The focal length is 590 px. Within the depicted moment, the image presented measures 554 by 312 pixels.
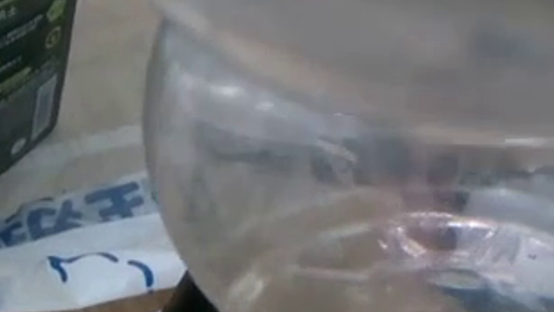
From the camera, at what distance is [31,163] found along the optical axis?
10.20 inches

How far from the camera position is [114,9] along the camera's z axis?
0.32 meters

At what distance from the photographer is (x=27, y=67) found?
0.716ft

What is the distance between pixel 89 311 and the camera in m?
0.23

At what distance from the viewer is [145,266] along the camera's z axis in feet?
0.62

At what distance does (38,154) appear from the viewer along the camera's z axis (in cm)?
26.2

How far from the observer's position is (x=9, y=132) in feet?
0.77

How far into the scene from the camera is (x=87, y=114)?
11.01 inches

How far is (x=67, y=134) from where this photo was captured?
0.890ft

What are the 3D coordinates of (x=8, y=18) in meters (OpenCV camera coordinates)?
(-0.077, -0.040, 0.192)
